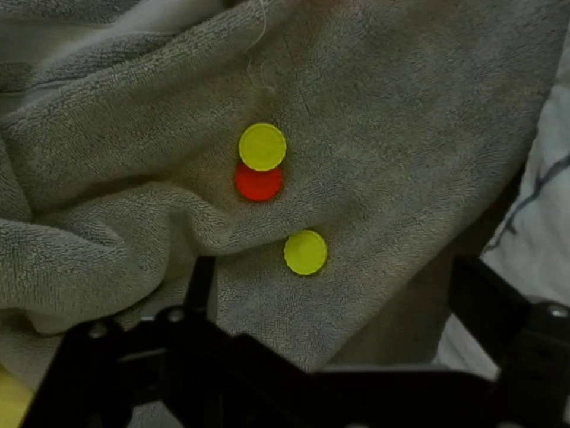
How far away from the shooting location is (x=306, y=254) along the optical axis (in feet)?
1.00

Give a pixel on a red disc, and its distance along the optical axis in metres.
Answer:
(257, 185), 0.298 metres

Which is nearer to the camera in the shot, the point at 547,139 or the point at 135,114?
the point at 547,139

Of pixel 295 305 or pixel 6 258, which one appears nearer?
pixel 6 258

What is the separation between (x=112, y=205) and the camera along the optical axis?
270 mm

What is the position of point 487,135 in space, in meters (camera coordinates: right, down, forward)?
(0.122, -0.048, 0.274)

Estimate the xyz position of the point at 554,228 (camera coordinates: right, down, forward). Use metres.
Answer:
(0.115, 0.006, 0.195)

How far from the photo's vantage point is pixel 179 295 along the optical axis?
0.31 m

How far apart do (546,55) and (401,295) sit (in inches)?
6.80

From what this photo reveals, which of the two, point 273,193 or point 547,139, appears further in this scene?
point 273,193

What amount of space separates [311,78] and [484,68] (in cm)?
10.3

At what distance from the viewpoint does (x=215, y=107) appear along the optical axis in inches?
10.74

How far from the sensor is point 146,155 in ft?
0.89

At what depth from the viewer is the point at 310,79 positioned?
27.6cm

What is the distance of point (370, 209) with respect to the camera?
0.30 metres

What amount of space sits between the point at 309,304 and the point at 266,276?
3.7 cm

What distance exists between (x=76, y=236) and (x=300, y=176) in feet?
0.48

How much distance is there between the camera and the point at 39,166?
0.25 m
